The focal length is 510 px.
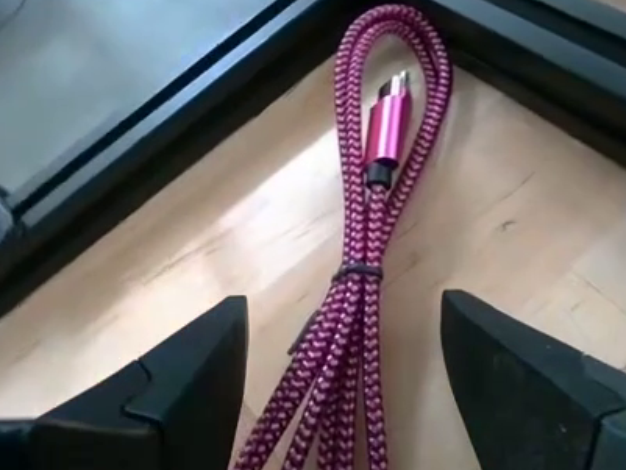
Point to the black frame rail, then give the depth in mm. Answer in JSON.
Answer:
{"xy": [261, 61], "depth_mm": 162}

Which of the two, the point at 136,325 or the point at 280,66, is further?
the point at 280,66

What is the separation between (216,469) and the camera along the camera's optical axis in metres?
0.081

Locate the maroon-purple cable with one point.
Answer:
[359, 258]

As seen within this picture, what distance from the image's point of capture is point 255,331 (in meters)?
0.127

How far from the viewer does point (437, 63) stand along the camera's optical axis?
0.463 feet

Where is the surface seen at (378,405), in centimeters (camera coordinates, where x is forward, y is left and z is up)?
(10.0, -1.3, -3.3)

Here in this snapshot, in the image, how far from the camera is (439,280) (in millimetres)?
118

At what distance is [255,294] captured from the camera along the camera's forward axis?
0.435 feet

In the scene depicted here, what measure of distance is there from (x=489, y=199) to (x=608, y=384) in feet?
0.210

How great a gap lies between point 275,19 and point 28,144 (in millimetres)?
1701

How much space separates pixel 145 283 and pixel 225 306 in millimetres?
60

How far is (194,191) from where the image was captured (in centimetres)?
15.8

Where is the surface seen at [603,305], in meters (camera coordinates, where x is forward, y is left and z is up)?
(0.105, -0.060, -0.014)

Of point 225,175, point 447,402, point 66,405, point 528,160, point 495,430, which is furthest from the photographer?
point 225,175

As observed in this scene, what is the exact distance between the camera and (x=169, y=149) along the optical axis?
0.165 meters

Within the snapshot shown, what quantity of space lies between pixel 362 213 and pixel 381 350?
0.032 metres

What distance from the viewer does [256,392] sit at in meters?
0.119

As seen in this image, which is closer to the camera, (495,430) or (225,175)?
(495,430)
